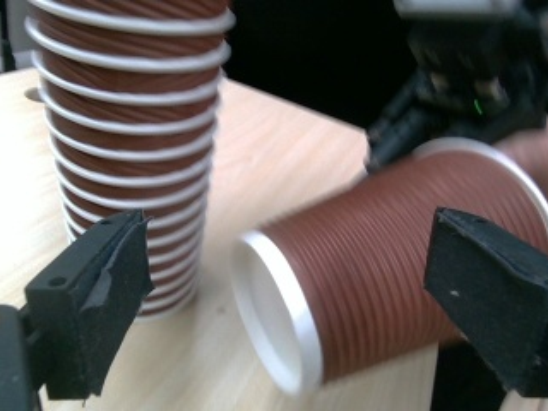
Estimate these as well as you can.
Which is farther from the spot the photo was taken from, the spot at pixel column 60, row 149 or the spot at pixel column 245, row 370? The spot at pixel column 245, row 370.
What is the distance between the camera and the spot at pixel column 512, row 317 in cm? 7.1 centimetres.
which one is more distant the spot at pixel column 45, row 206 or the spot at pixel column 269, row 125 The spot at pixel column 269, row 125.
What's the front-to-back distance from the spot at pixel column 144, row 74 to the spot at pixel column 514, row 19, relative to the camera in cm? 2.7 centimetres.
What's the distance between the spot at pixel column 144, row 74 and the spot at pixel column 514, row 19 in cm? 16.8 centimetres.
